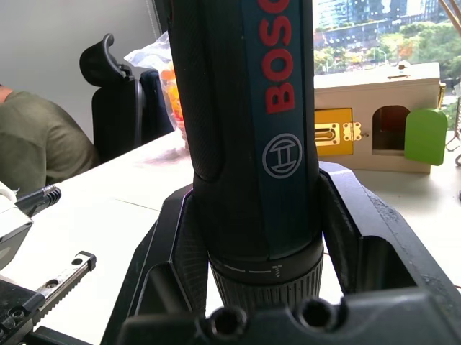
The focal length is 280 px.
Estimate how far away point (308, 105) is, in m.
0.07
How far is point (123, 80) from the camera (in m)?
0.84
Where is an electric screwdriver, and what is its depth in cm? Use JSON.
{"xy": [242, 52], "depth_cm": 5.8}
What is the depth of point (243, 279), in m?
0.08
